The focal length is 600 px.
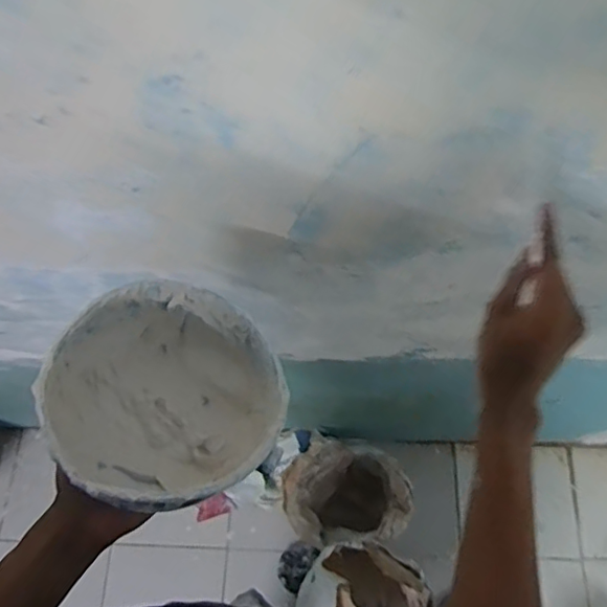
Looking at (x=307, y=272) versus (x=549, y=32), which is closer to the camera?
(x=549, y=32)

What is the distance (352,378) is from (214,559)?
0.652 m

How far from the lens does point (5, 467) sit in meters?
1.736

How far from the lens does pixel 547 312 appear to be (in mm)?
455

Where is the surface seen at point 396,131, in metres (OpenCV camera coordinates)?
(0.076, -0.141, 0.490)

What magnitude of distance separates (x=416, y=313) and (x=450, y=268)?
151mm

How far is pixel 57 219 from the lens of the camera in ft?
2.165

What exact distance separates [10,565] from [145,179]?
1.147 feet

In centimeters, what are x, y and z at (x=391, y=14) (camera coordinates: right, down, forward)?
(5.7, -18.5, 38.3)

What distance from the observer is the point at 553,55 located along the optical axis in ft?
1.366

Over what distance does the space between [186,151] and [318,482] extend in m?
1.064

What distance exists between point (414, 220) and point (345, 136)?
15.8 cm

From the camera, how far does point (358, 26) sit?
15.42 inches

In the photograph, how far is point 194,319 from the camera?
0.577 meters

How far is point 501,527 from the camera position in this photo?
48.1 centimetres

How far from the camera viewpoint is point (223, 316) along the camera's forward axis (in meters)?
0.551

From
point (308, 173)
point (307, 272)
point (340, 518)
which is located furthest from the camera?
point (340, 518)

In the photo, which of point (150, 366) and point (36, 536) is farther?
point (150, 366)

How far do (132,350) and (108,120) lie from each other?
204 mm

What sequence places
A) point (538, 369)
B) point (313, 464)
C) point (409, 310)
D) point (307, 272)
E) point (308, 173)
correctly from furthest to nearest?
1. point (313, 464)
2. point (409, 310)
3. point (307, 272)
4. point (308, 173)
5. point (538, 369)

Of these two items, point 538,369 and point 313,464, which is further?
point 313,464

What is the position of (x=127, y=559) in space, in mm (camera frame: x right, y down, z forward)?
(-482, 699, 1645)

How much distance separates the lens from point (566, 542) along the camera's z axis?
1.639 metres
